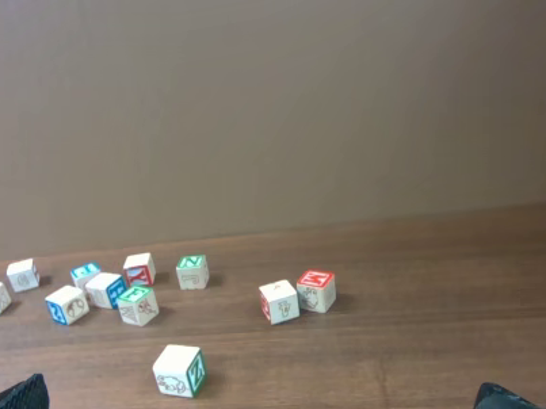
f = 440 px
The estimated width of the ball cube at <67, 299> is 3.9 cm.
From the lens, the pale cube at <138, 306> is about 45.3 cm away.
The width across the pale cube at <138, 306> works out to 4.0 cm.
